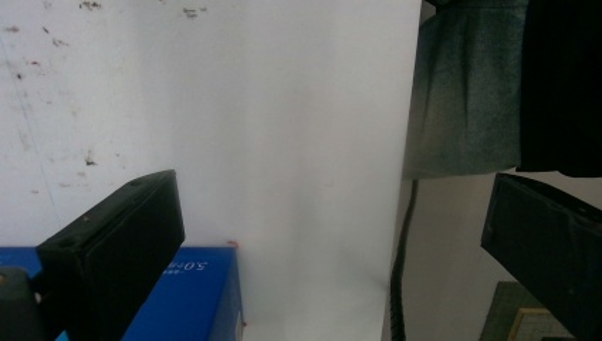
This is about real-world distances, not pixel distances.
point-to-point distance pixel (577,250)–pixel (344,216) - 20.7cm
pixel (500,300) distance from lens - 111.1cm
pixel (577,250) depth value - 6.5cm
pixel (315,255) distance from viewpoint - 28.2cm
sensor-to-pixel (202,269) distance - 24.7cm
